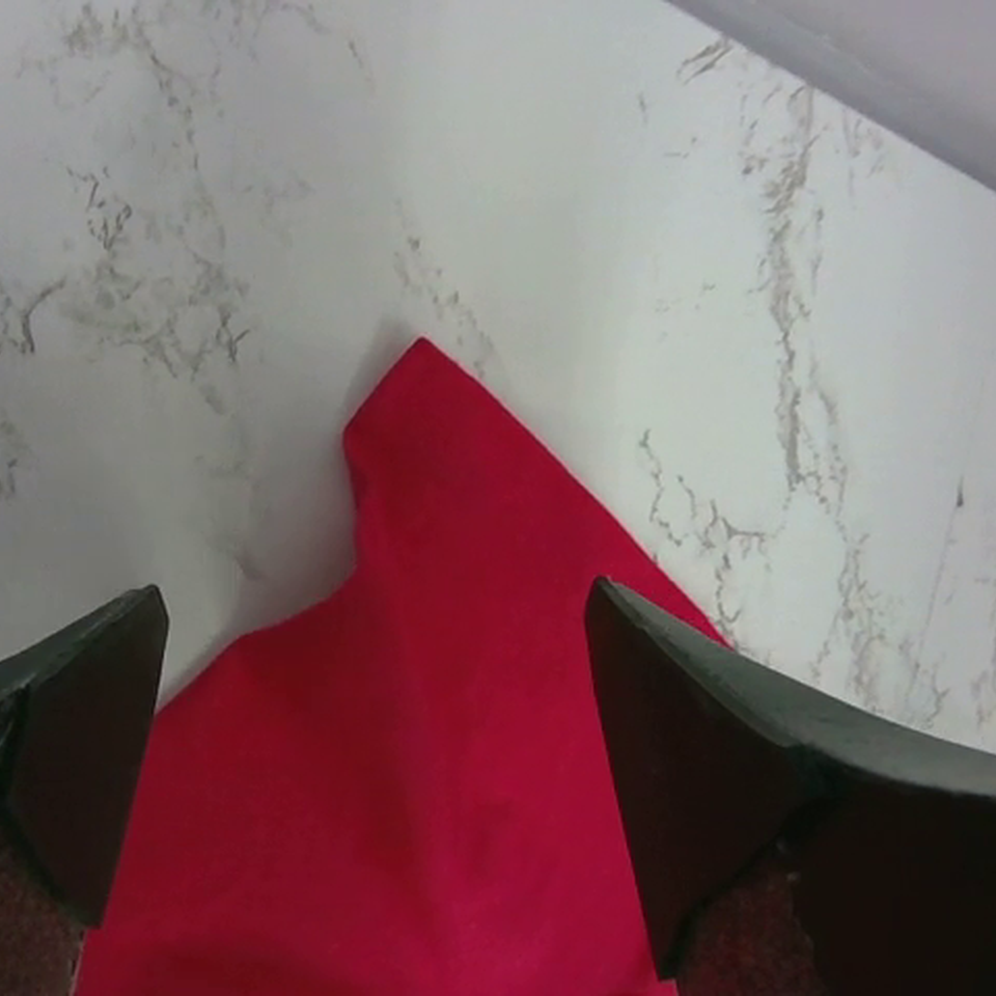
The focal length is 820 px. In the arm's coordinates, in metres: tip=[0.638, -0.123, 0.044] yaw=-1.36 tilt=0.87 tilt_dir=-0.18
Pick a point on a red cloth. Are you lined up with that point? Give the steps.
Red cloth: at (376, 810)
Spot straight below the gripper: (327, 581)
Gap right in the image ≈ 0.010 m
Gap up in the image ≈ -0.051 m
Image right, in the arm's axes = (cos(yaw), sin(yaw)) = (cos(-1.36), sin(-1.36)) = (0.209, -0.978)
Image up, in the arm's axes = (-sin(yaw), cos(yaw)) = (0.978, 0.209)
Move = gap right × image right + gap up × image up = 0.010 × (0.209, -0.978) + (-0.051) × (0.978, 0.209) = (-0.048, -0.020) m
Target = tip + move = (0.638, -0.123) + (-0.048, -0.020) = (0.590, -0.143) m
Distance to move = √((-0.048)² + (-0.020)²) = 0.052 m
Lined up (within 0.02 m)? 0.052 ≥ 0.02, so no
